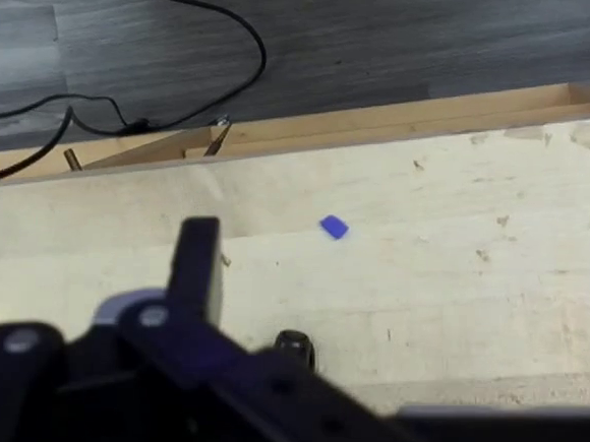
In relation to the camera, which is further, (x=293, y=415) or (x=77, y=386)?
(x=77, y=386)

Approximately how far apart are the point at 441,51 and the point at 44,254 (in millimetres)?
1031

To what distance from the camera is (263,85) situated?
4.529ft

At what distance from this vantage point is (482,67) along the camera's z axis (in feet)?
4.34

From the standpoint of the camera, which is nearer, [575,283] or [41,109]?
[575,283]

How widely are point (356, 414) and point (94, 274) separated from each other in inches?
14.50

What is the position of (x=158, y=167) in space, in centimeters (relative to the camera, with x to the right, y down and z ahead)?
(-7.8, -3.1, 42.0)

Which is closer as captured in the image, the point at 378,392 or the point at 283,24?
the point at 378,392

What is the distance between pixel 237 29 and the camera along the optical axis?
1.36 metres

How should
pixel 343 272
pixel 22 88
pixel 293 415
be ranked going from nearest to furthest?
pixel 293 415
pixel 343 272
pixel 22 88

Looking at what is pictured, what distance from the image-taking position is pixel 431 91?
1345 mm

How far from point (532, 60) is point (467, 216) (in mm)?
1007

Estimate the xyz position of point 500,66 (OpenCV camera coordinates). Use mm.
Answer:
(367, -277, 1319)

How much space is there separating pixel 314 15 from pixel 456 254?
101.5 centimetres

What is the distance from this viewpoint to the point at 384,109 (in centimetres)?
131.7

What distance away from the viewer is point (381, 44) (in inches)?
52.62

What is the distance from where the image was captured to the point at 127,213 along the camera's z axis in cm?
42.6

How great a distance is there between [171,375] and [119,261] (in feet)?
1.12

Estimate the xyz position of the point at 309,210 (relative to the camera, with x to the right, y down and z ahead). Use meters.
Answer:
(0.008, -0.006, 0.411)

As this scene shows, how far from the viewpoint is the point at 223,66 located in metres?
1.38

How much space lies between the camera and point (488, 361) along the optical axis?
415 millimetres

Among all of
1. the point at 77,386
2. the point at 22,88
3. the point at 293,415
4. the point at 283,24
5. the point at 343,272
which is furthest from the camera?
the point at 22,88

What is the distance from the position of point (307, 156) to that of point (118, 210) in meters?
0.11
